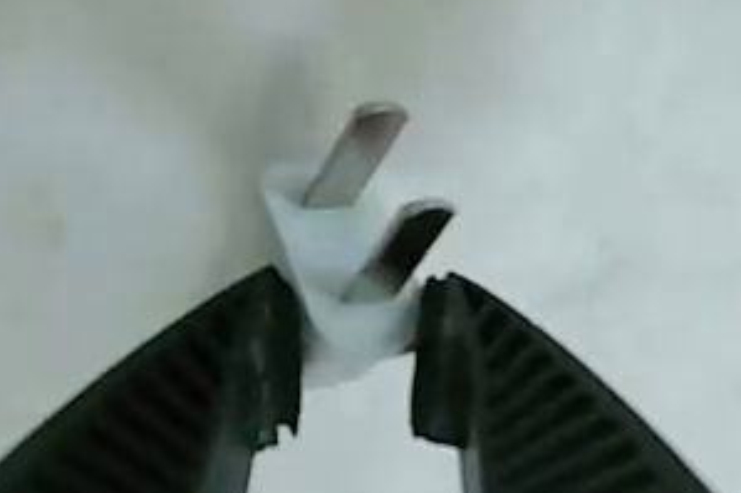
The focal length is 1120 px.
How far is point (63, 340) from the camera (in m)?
0.15
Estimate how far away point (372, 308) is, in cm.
13.0
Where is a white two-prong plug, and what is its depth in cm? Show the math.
Pixel: (348, 253)
Edges: (341, 136), (393, 355)
Size in pixels = √((393 - 341)² + (355 - 136)²) = 225 px
True size ≈ 2.6 cm
Distance from the camera = focal length × true size / size in pixels = 1120 × 2.6 / 225 = 12.9 cm
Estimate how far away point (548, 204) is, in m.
0.14
